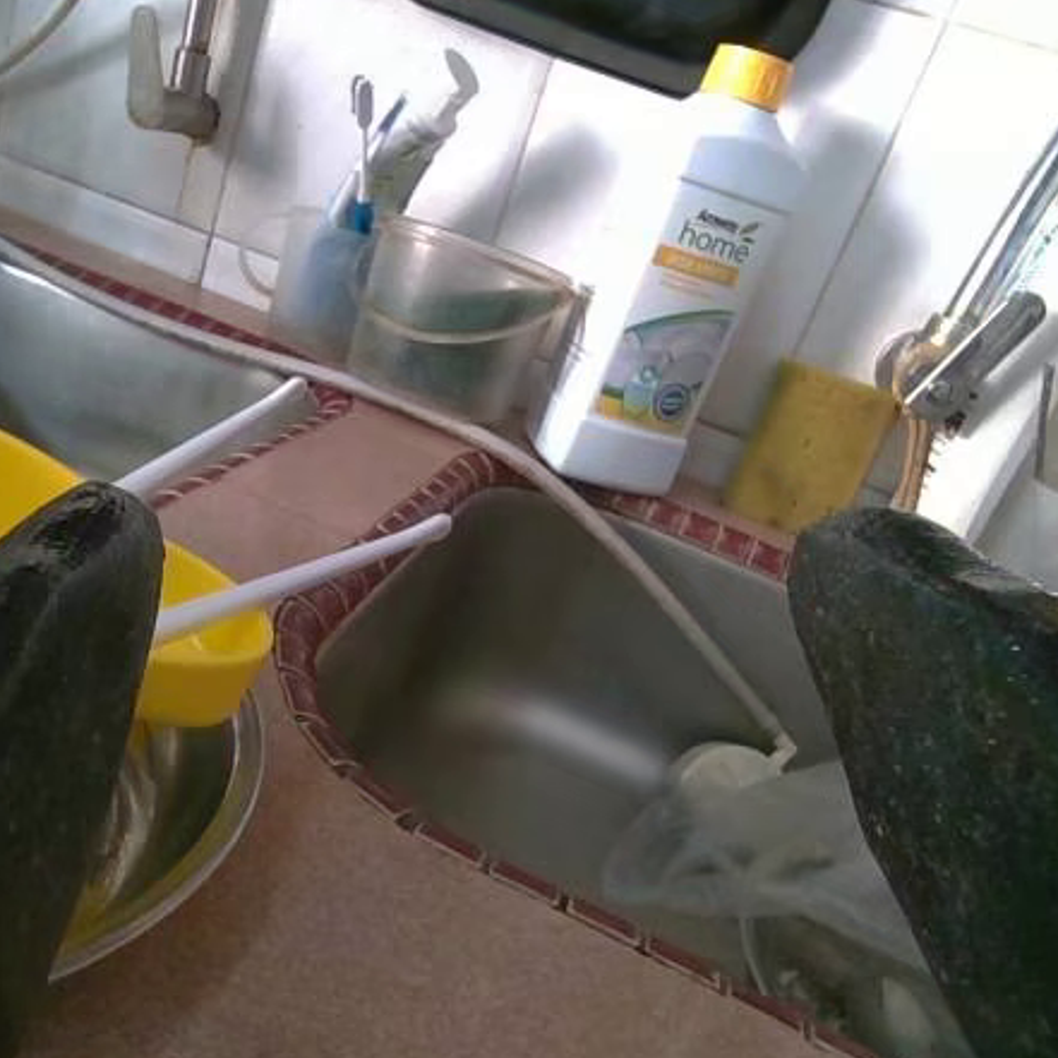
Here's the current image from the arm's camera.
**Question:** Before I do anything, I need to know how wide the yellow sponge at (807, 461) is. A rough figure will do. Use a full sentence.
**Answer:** The physical width of the yellow sponge at (807, 461) comes out to 6 centimetres.

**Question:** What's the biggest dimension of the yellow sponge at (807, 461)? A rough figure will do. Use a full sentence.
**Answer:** The overall length of the yellow sponge at (807, 461) works out to 9 centimetres.

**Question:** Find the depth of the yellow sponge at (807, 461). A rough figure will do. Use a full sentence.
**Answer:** The estimated depth of the yellow sponge at (807, 461) from the camera is 54 centimetres.

